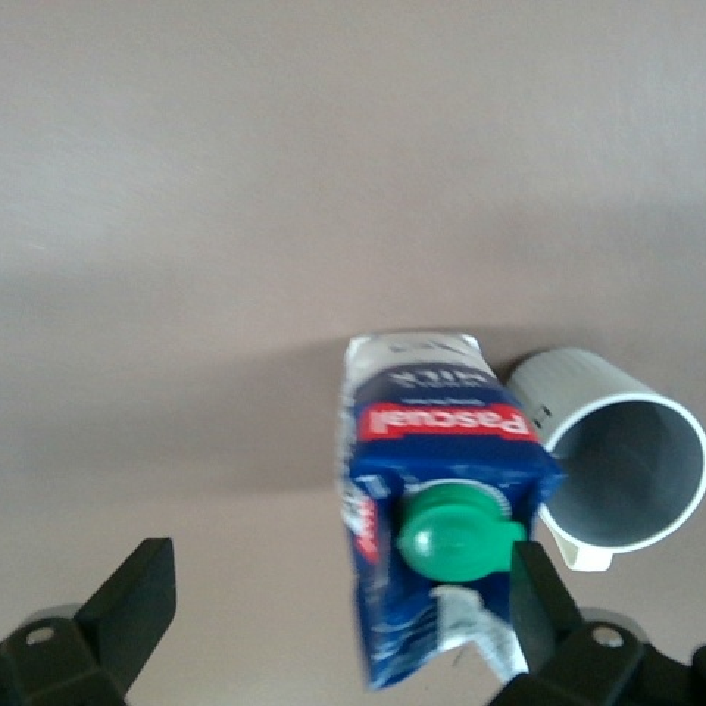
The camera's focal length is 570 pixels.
From the camera's view, would pushing the green cap at pixel (456, 537) on its right side make it slide toward the cup at pixel (633, 452)? no
In a depth map from this camera where larger values mean farther, would the cup at pixel (633, 452) have a larger value than the green cap at pixel (456, 537)? yes
For someone standing behind the camera and facing the same way, is the cup at pixel (633, 452) to their right or left of the green cap at pixel (456, 537)? right
